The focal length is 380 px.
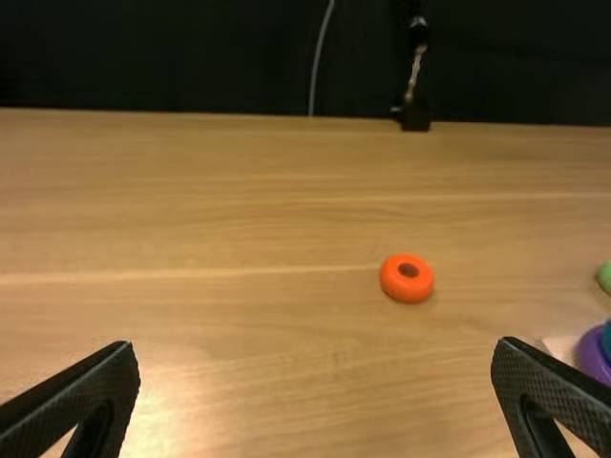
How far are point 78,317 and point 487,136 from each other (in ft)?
1.967

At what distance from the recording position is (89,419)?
0.213 feet

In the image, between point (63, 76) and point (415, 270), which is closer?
point (415, 270)

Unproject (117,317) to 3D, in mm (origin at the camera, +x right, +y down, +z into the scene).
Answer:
(-134, 63, 260)

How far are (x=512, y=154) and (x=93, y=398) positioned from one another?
612 millimetres

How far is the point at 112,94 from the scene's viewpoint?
24.23 inches

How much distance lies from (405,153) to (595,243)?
244mm

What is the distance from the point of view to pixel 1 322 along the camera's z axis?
248 millimetres

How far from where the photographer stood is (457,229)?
0.382 meters

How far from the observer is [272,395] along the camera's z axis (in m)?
0.224

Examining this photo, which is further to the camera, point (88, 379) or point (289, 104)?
point (289, 104)

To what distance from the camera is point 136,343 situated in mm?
245

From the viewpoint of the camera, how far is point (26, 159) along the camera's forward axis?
16.50 inches

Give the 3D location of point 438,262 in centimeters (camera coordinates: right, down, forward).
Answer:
(11.7, 3.2, 33.7)

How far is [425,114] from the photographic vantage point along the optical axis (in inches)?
22.60

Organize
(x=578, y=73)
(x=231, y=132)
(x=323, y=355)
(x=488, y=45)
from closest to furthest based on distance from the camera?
(x=323, y=355)
(x=231, y=132)
(x=488, y=45)
(x=578, y=73)

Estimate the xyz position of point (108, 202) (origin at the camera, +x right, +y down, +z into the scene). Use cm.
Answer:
(-19.8, -2.4, 36.7)

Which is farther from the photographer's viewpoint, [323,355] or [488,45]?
[488,45]

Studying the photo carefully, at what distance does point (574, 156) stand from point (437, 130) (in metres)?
0.207

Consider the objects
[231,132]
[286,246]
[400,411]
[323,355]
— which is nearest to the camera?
[400,411]

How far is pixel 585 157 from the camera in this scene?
56.6 cm

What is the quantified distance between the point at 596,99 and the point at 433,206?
2.037 feet

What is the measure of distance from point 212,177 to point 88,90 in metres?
0.352
